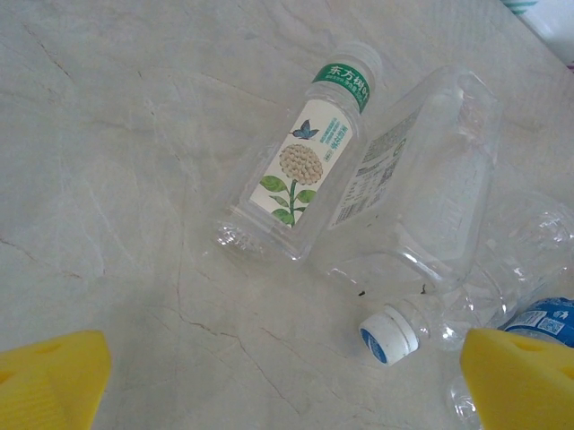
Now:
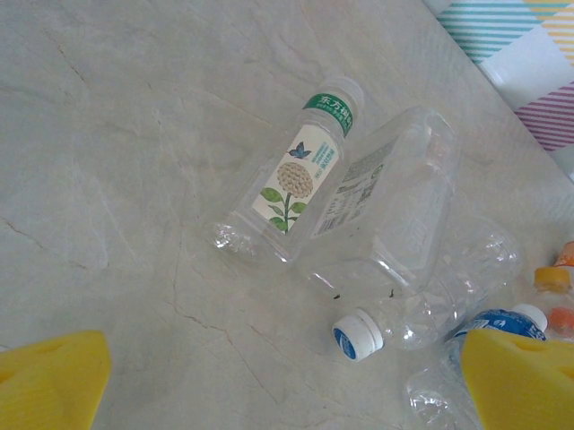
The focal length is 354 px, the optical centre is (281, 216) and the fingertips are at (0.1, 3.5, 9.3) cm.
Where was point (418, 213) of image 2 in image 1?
[450, 193]
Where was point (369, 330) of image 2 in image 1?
[400, 330]
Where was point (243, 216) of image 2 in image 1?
[241, 211]
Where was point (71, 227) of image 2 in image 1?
[62, 235]
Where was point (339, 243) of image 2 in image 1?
[357, 234]
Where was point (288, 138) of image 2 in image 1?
[291, 117]
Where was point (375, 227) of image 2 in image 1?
[397, 214]
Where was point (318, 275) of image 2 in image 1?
[339, 270]
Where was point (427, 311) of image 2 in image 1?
[469, 306]
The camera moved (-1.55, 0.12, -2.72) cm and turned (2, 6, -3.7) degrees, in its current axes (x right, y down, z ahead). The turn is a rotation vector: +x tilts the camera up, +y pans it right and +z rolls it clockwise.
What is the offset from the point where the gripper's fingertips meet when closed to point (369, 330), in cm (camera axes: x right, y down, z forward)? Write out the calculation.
In image 1: (400, 330)
Lens distortion: small
Without the rotation = (400, 330) rotated by (-2, -6, 3.7) degrees = (353, 347)
Parallax in y = 347 - 330 = 17 px
Pixels from centre = 347 - 216 = 131 px
Depth = (focal length * move down - pixels from centre * move ahead) / parallax = (354 * 0.12 - 131 * (-2.72)) / 17 = (42.48 - (-356.32)) / 17 = 398.8 / 17 = 23.5 cm
Right of the camera = (x - centre x) * depth / focal length = (369 - 281) * 23.5 / 354 = 5.8 cm
Down from the camera = (y - centre y) * depth / focal length = (330 - 216) * 23.5 / 354 = 7.6 cm
Offset = (right, down, depth) - fingertips = (5.8, 7.6, 23.5) - (0.1, 3.5, 9.3) = (5.7, 4.1, 14.2) cm
Would the fingertips close on that exact spot? no
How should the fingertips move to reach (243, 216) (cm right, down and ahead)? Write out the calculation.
In image 1: (241, 211)
Lens distortion: small
Without the rotation = (241, 211) rotated by (-2, -6, 3.7) degrees = (203, 220)
Parallax in x = 203 - 243 = -40 px
Pixels from centre = 203 - 281 = -78 px
Depth = (focal length * move right - pixels from centre * move ahead) / parallax = (354 * (-1.55) - (-78) * (-2.72)) / (-40) = (-548.7 - 212.16) / (-40) = -760.86 / (-40) = 19.0 cm
Right of the camera = (x - centre x) * depth / focal length = (243 - 281) * 19.0 / 354 = -2.0 cm
Down from the camera = (y - centre y) * depth / focal length = (216 - 216) * 19.0 / 354 = 0.0 cm
Offset = (right, down, depth) - fingertips = (-2.0, 0.0, 19.0) - (0.1, 3.5, 9.3) = (-2.1, -3.5, 9.7) cm
Would the fingertips close on that exact spot? no
